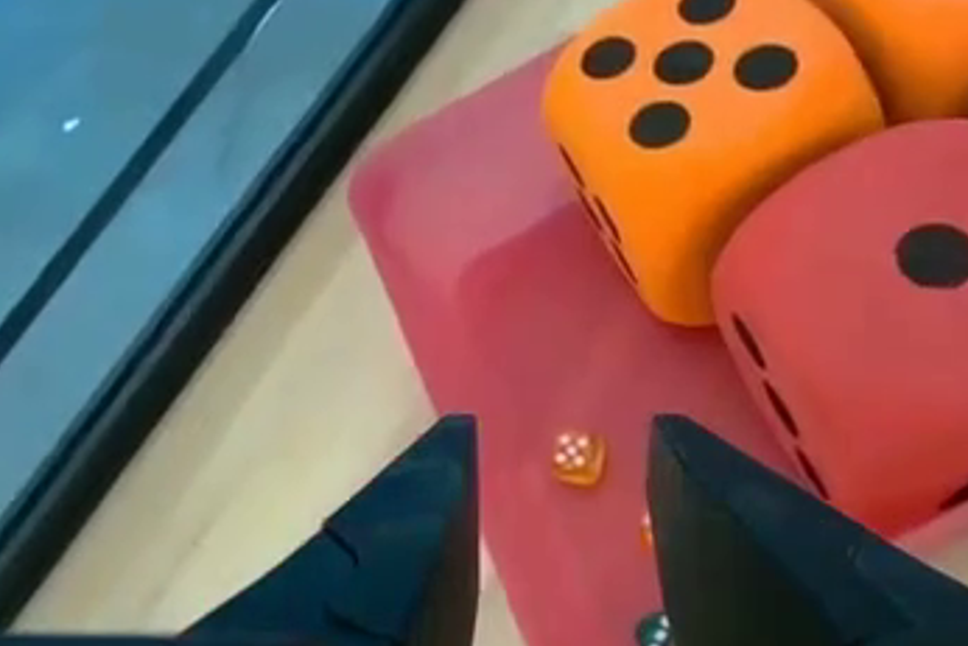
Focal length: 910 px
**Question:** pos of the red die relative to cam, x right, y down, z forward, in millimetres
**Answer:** (109, 5, 204)

